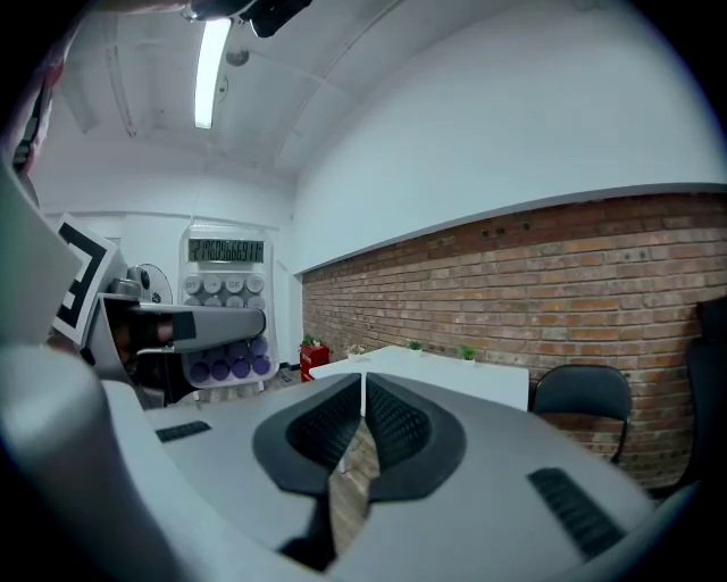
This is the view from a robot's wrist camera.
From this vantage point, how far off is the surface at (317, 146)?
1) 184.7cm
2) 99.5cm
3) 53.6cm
1) 184.7cm
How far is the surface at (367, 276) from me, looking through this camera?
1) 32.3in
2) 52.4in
2) 52.4in
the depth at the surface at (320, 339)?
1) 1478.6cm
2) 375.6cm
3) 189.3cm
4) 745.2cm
3) 189.3cm
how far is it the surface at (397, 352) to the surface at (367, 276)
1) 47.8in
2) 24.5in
2) 24.5in
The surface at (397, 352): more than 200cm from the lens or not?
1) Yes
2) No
2) No
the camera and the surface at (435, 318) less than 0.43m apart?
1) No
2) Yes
1) No
